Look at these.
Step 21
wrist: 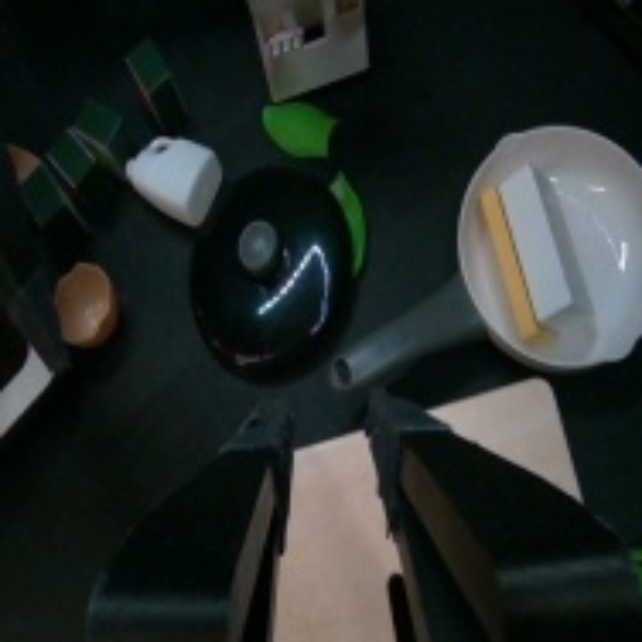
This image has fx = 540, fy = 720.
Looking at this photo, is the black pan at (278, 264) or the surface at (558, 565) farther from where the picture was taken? the black pan at (278, 264)
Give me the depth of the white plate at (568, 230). 325 millimeters
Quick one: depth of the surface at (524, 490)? 89 millimeters
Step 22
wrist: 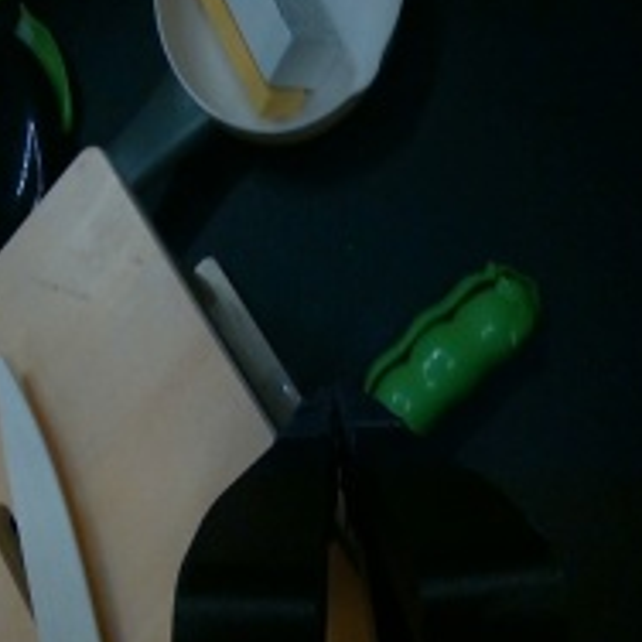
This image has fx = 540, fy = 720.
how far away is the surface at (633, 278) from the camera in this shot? 223 millimeters
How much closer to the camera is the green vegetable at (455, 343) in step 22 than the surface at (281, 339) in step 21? 133 millimeters
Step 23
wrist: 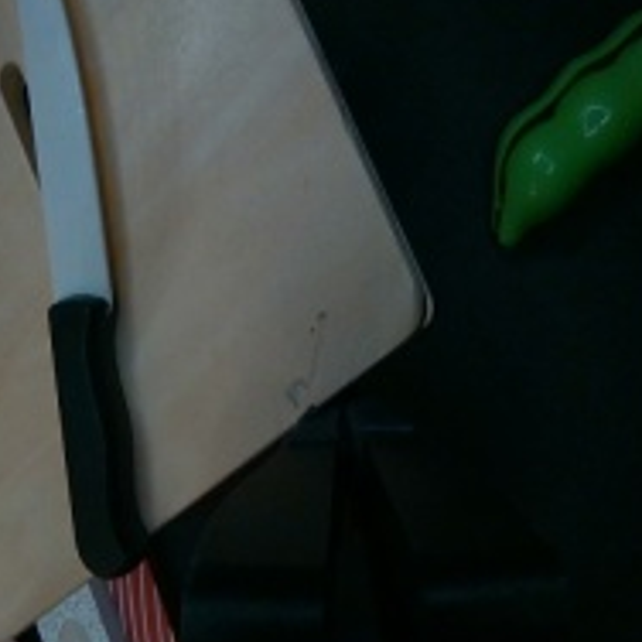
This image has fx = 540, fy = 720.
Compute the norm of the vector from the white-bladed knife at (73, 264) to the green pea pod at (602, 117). 164 millimeters
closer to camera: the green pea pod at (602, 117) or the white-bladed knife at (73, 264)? the white-bladed knife
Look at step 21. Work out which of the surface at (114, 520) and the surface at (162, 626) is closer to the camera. the surface at (162, 626)
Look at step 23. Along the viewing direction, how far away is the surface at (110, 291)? 139 millimeters
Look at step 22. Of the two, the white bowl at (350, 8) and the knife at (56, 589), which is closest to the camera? the knife
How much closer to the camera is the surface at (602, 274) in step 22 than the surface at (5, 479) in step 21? 136 millimeters
